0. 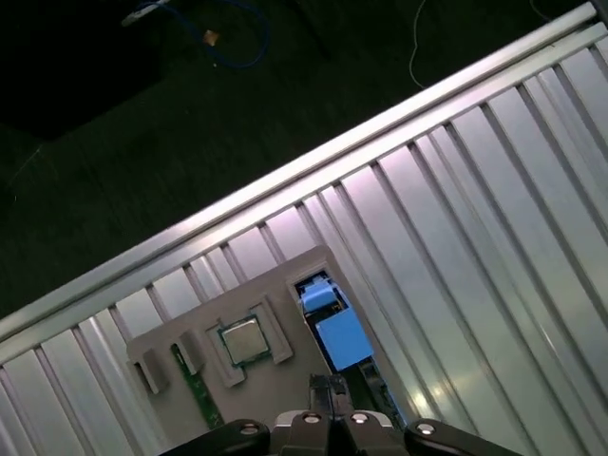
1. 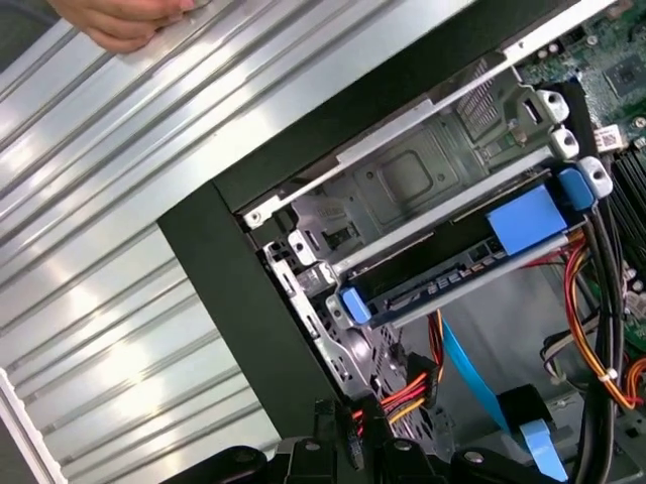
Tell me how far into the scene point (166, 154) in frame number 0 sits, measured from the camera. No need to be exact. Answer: The depth is 117 centimetres.
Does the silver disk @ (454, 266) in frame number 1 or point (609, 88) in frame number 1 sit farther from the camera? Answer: It's point (609, 88) in frame number 1.
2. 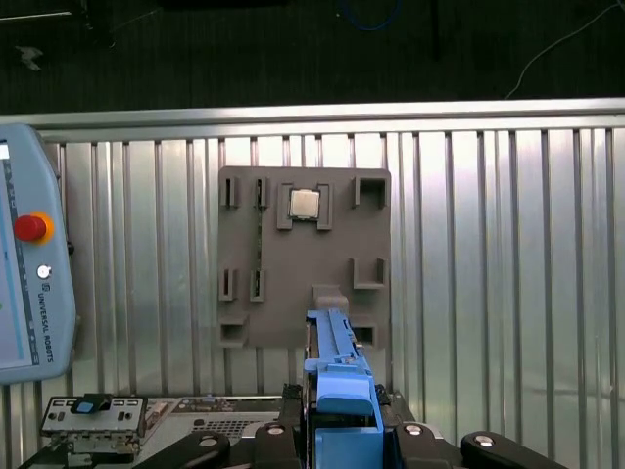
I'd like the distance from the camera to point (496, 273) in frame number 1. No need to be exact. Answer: Estimated at 18 centimetres.
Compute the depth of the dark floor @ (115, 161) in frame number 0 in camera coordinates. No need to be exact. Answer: Maybe 117 centimetres.
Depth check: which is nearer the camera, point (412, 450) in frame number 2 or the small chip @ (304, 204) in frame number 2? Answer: It looks like point (412, 450) in frame number 2 is nearer.
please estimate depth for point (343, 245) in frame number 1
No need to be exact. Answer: 25 centimetres from the camera.
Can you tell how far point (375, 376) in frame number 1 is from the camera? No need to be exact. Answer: About 23 centimetres.
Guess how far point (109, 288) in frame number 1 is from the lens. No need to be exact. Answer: Approximately 40 centimetres.
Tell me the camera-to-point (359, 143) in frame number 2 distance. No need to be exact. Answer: Point (359, 143) in frame number 2 sits about 48 centimetres away.
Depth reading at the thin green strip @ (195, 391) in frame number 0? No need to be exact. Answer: That's 31 centimetres.
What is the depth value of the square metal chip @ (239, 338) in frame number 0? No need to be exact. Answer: I'd say 32 centimetres.
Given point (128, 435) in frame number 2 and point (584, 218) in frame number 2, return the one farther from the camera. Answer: Point (584, 218) in frame number 2, by depth.
